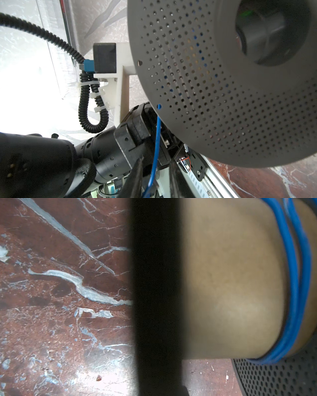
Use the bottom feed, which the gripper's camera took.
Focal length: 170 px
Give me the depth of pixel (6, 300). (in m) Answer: 0.170 m.
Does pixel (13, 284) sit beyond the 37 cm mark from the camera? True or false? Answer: False.
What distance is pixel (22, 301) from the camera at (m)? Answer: 0.173 m.
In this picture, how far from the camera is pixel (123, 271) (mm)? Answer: 194 mm.
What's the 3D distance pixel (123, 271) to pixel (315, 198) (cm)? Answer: 16.7 cm.
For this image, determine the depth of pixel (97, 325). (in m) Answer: 0.189 m.
